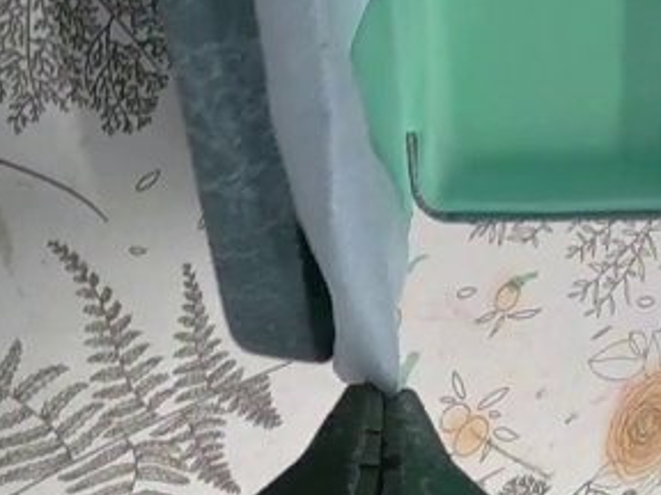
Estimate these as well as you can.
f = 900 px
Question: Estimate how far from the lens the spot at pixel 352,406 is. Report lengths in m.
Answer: The camera is 0.130 m from the spot at pixel 352,406.

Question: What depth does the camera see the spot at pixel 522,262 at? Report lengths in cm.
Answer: I'd estimate 24.1 cm.

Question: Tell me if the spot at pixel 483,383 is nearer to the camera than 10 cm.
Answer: no

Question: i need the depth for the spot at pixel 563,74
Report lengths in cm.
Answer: That's 16.6 cm.

